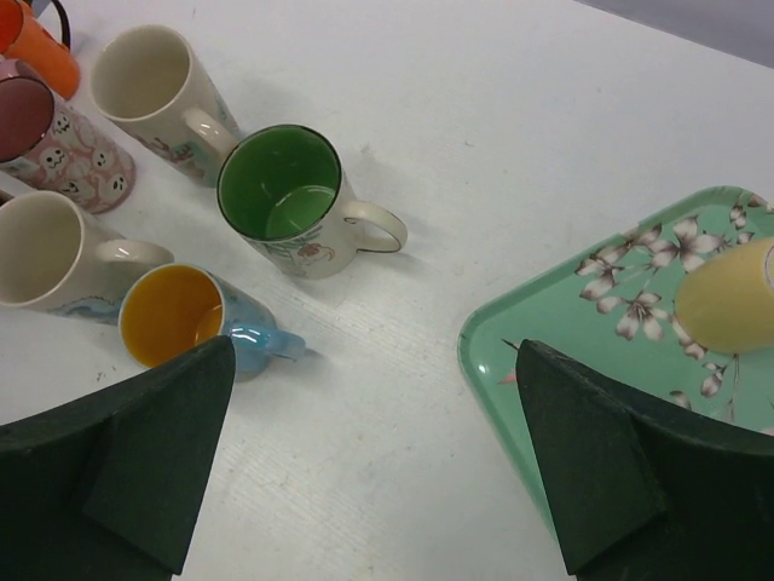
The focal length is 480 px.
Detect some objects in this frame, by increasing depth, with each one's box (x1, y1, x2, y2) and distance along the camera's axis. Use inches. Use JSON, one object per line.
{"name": "yellow cup", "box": [675, 237, 774, 353], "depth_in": 14.0}
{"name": "pink mug", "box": [0, 61, 135, 213], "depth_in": 16.1}
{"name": "white mug", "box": [0, 191, 174, 324], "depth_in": 16.2}
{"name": "yellow cup", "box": [119, 264, 305, 380], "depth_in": 16.3}
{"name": "green floral tray", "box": [458, 186, 774, 529], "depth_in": 16.6}
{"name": "white mug", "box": [89, 25, 238, 186], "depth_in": 16.9}
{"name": "white mug green interior", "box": [218, 125, 408, 278], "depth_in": 18.6}
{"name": "orange mug", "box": [0, 0, 80, 99], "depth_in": 19.2}

